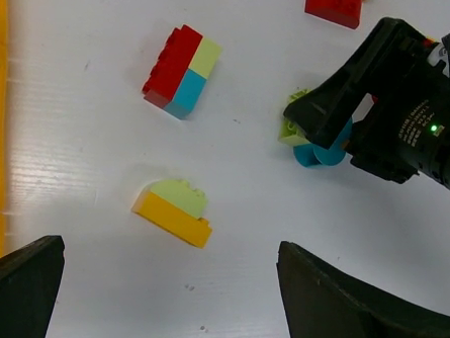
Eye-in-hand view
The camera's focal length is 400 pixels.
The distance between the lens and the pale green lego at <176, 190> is 33 centimetres.
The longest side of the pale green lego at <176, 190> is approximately 4 centimetres.
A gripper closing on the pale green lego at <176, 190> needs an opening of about 2 centimetres.
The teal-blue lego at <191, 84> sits 33 centimetres from the camera.
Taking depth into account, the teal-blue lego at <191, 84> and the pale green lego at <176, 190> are 9 centimetres apart.
